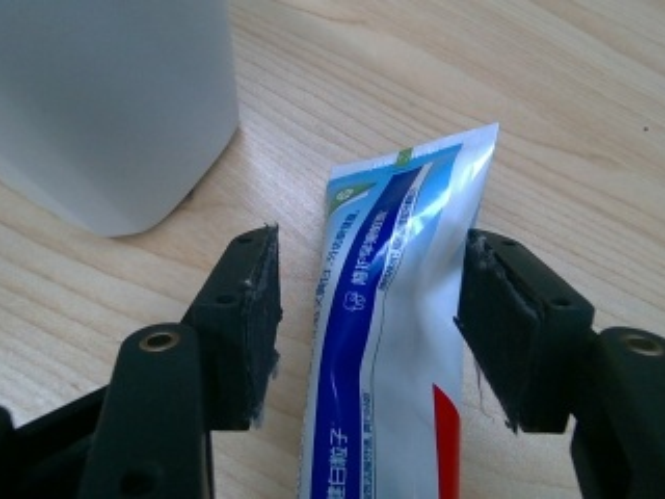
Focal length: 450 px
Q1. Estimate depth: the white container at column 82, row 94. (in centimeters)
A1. Roughly 8.6 cm from the viewpoint.

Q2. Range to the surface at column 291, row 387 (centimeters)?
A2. 13.5 cm, roughly.

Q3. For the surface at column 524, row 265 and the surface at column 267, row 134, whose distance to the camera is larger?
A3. The surface at column 267, row 134 sits farther back.

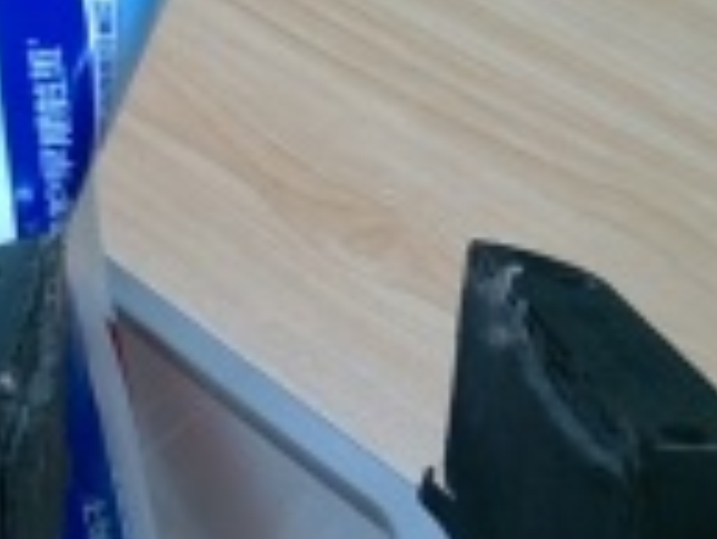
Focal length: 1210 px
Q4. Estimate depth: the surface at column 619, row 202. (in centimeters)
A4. Roughly 35.2 cm from the viewpoint.

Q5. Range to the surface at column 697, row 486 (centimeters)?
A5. 7.6 cm, roughly.

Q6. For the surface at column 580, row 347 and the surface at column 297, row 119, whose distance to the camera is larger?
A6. The surface at column 297, row 119 sits farther back.

